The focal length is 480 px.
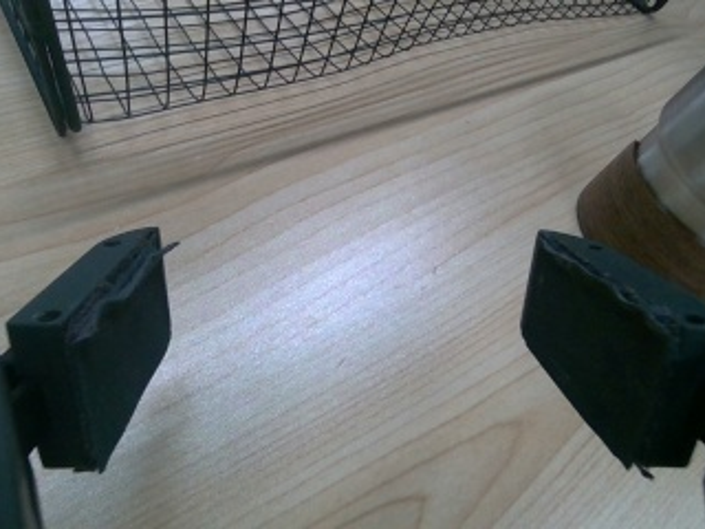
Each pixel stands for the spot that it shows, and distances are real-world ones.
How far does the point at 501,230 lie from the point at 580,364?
0.105 meters

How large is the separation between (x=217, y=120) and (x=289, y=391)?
10.7 centimetres

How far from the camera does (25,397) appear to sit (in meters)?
0.064

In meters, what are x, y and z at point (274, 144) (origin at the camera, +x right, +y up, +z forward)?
(-0.030, 0.046, 0.181)

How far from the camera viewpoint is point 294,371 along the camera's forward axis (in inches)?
5.44

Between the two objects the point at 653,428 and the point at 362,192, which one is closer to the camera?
the point at 653,428

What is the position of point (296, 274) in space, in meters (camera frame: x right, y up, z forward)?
(-0.019, -0.003, 0.155)

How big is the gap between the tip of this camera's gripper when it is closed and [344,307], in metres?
0.049

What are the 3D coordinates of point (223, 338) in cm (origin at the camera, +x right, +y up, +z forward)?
(-3.8, -2.2, 13.8)

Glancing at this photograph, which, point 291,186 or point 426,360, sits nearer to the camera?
point 426,360

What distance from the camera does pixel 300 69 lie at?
0.208 meters

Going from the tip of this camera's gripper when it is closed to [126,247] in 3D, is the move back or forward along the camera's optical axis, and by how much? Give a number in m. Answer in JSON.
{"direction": "back", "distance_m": 0.019}

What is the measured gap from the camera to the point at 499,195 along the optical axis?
0.199 metres

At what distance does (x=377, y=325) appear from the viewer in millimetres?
153

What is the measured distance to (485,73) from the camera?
243mm

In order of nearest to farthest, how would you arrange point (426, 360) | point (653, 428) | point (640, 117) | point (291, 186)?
point (653, 428), point (426, 360), point (291, 186), point (640, 117)

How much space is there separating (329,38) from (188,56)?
2.65 inches

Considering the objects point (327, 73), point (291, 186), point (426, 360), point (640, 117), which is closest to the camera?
point (426, 360)

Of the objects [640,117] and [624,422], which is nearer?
[624,422]

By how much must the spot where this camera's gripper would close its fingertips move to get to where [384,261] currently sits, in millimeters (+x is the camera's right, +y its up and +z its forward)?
(14, -3, 59)

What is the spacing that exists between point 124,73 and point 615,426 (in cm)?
19.1

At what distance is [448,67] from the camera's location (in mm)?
238

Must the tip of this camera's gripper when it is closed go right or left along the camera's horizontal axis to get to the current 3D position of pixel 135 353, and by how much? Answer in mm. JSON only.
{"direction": "left", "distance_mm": 37}

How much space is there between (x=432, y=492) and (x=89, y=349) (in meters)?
0.101

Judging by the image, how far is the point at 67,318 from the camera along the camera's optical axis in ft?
0.213

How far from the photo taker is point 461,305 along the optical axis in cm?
16.6

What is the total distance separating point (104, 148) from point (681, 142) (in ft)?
0.625
